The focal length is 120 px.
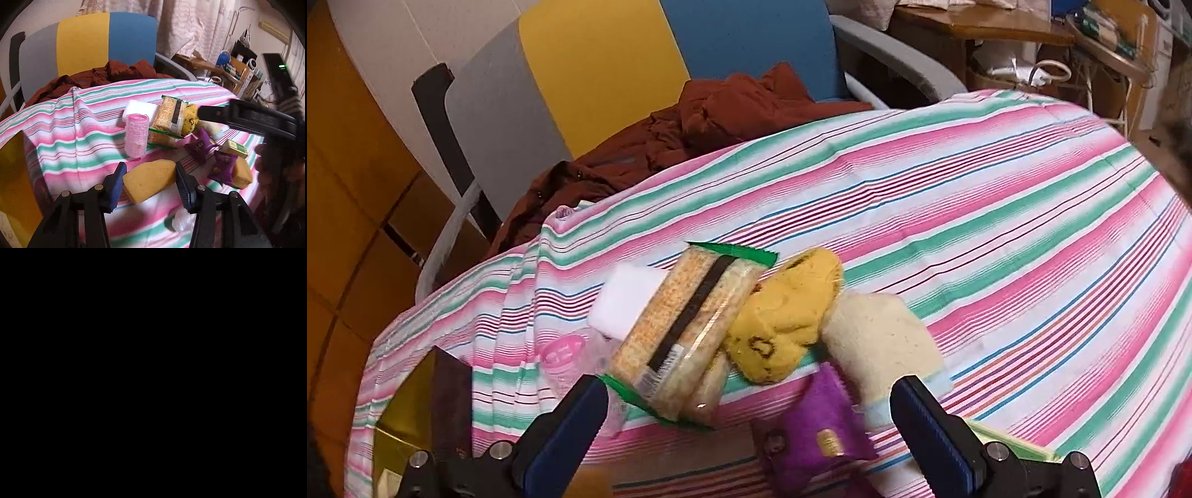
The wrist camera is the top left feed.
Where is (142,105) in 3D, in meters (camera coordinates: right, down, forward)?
(-0.016, -0.059, 0.241)

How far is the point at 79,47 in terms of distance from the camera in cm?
51.4

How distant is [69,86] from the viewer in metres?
0.430

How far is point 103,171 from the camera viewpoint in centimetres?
16.8

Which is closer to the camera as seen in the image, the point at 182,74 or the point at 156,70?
the point at 182,74

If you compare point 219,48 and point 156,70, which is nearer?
point 156,70

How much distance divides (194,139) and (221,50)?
175.4cm

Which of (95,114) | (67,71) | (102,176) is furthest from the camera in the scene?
(67,71)

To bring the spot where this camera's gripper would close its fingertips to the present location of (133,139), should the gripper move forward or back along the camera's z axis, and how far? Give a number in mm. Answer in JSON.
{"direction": "forward", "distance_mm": 42}

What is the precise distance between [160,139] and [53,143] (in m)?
0.213

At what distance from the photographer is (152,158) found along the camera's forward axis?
0.682 feet

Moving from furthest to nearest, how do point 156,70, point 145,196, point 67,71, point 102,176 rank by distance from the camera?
point 156,70 → point 67,71 → point 102,176 → point 145,196

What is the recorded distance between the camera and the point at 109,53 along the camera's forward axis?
63.9cm

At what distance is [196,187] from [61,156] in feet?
0.686

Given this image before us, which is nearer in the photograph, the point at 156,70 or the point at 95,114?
the point at 95,114

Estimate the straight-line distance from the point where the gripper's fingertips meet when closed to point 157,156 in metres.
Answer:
0.082

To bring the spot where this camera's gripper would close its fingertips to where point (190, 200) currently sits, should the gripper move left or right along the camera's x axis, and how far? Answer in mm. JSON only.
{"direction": "right", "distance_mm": 28}

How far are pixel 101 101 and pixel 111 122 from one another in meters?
0.083

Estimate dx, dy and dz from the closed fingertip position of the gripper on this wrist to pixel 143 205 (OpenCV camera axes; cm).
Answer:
(-0.8, 7.1, 1.8)

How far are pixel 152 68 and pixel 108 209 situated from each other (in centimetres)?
45.9

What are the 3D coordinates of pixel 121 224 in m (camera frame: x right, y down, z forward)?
(-0.039, 0.125, 0.123)

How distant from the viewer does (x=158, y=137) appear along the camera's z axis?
21.1 centimetres

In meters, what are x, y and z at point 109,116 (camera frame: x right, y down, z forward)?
(-0.092, -0.039, 0.255)

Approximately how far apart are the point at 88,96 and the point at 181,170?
12.21 inches

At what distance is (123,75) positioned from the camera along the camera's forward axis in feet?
1.457

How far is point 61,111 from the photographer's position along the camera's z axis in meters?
0.235

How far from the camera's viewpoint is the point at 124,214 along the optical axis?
0.438 feet
